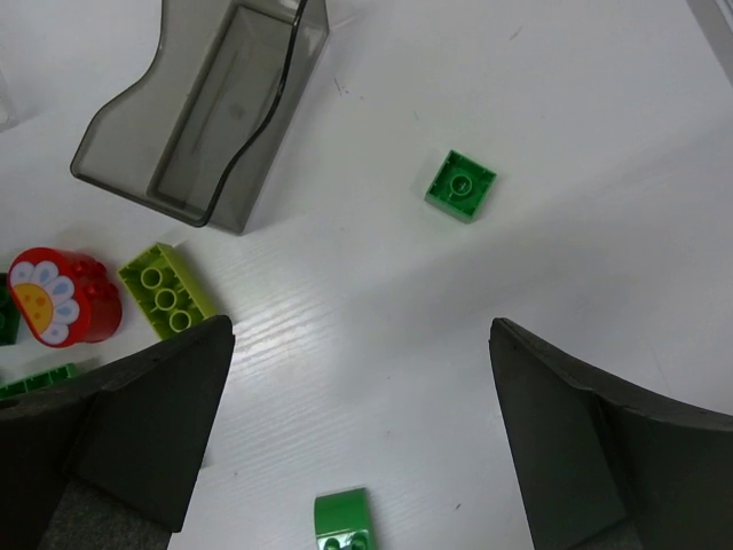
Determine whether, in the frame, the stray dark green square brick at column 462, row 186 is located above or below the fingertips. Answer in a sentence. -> The stray dark green square brick at column 462, row 186 appears above the fingertips in the frame.
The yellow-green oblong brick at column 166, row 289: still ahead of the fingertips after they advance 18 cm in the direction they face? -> no
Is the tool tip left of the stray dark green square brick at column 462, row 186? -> yes
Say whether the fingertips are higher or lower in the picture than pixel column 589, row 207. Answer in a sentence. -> The fingertips are lower in the picture.
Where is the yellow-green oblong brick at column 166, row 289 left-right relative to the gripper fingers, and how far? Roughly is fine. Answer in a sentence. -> To line the gripper up with the yellow-green oblong brick at column 166, row 289, it needs to move 12 cm to the left.
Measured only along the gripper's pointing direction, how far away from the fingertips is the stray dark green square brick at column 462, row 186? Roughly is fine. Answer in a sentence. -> The approach depth from the fingertips to the stray dark green square brick at column 462, row 186 is about 14 cm.
